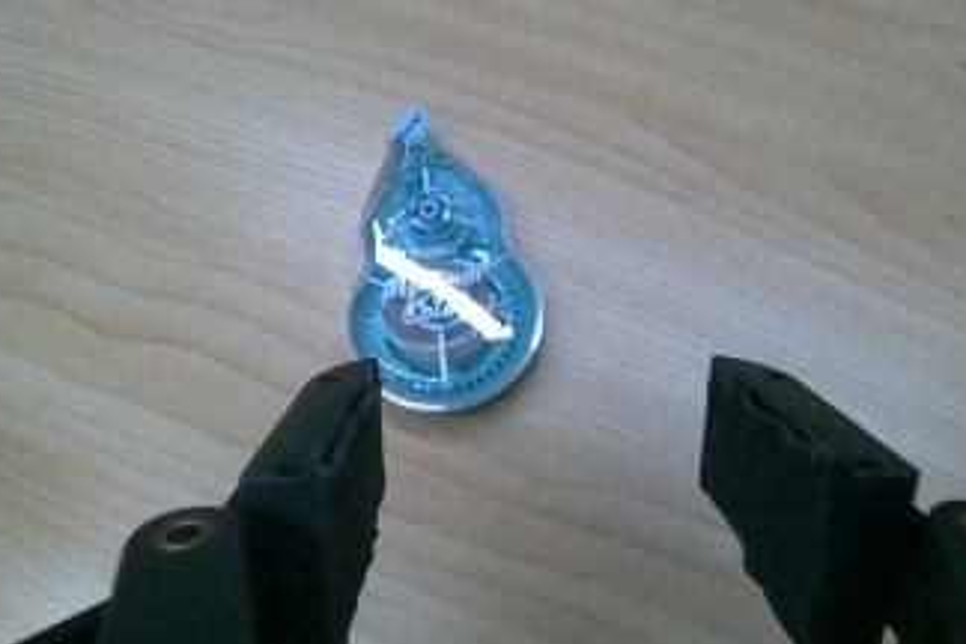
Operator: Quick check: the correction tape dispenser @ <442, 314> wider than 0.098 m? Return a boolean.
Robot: False
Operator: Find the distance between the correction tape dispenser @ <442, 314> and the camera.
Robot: Approx. 16.3 cm.
